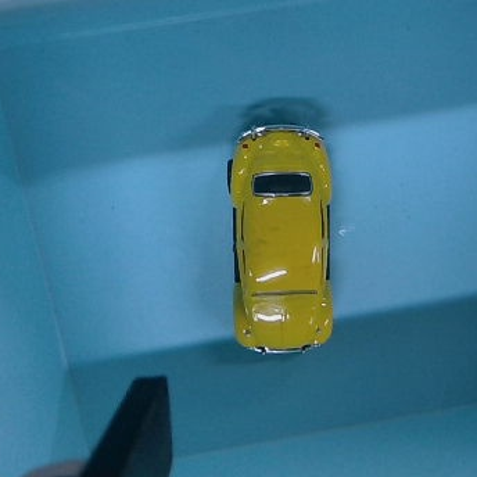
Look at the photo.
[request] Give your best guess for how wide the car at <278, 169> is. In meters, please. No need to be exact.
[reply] 0.04 meters
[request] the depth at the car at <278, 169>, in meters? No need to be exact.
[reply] 0.28 meters
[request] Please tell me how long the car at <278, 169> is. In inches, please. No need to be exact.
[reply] 4 inches
